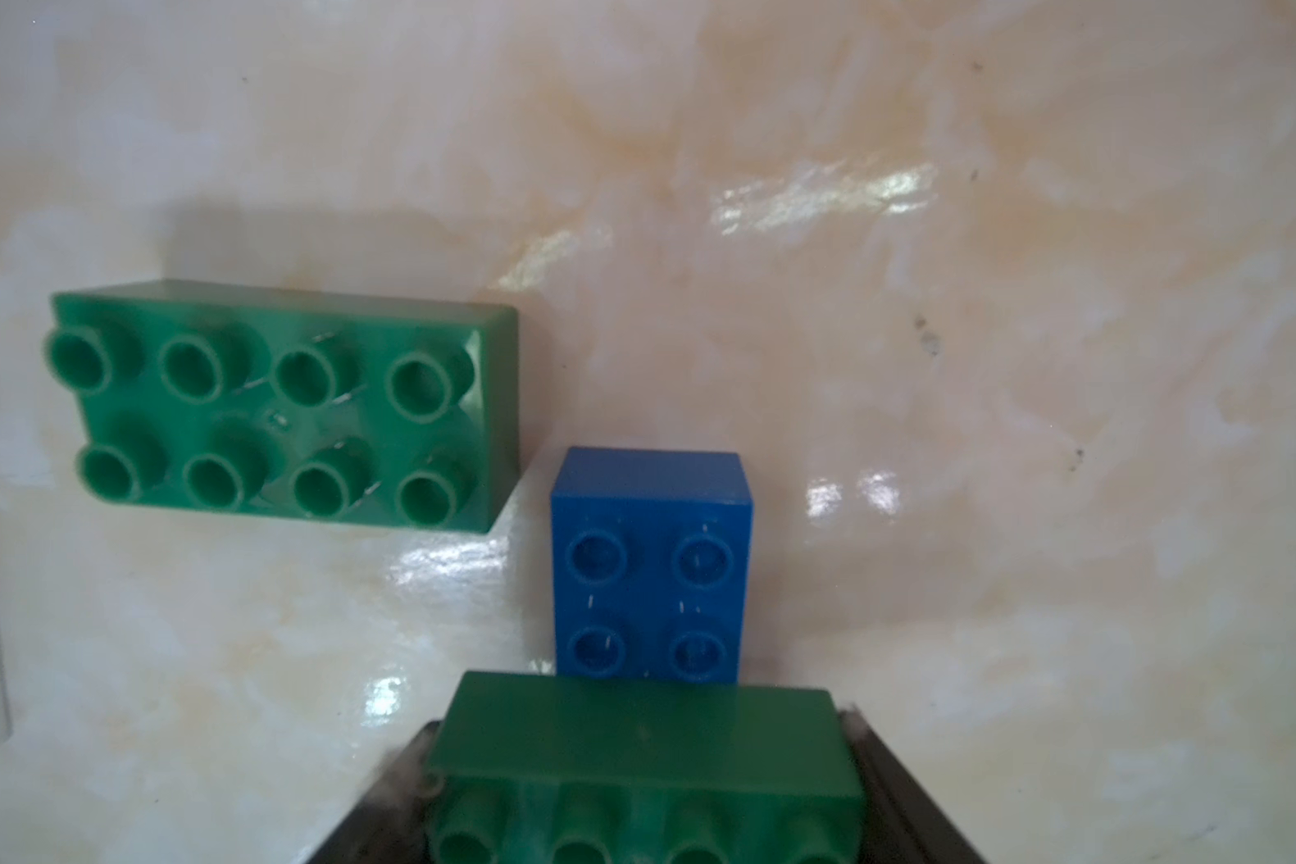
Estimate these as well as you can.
### how far the green brick @ (643, 821) from the dark blue square brick @ (653, 567)
(in m)
0.033

### The dark blue square brick @ (653, 567): how wide in m?
0.030

### How far away from the viewer does the green brick @ (643, 821) sit in m?
0.079

